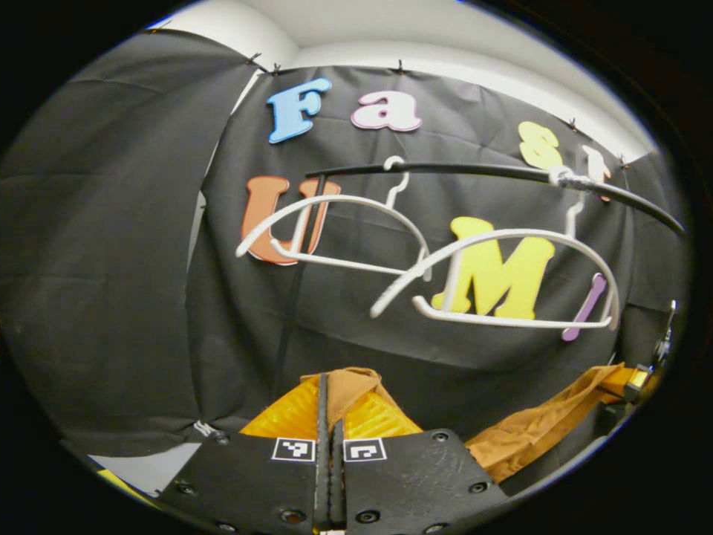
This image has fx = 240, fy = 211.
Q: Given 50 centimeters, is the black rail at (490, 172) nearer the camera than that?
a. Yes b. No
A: a
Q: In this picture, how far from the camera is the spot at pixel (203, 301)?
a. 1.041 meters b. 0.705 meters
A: b
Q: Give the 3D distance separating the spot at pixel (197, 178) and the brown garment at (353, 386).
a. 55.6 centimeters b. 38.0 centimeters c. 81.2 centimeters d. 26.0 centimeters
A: c
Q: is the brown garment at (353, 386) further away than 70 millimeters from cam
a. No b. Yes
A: b
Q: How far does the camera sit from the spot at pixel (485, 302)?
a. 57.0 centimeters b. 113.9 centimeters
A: a
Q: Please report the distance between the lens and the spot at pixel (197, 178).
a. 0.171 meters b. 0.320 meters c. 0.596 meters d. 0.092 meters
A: c
